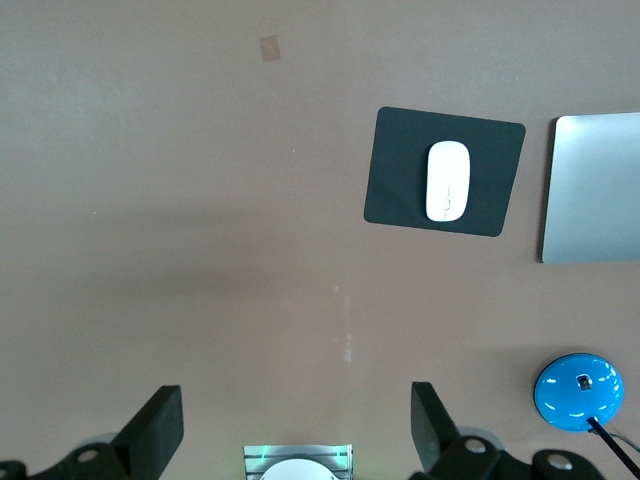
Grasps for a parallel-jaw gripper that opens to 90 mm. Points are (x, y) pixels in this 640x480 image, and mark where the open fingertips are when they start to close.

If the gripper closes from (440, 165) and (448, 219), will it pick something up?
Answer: No

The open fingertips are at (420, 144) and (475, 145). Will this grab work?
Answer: No

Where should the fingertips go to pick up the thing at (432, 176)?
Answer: [[418, 181], [472, 180]]

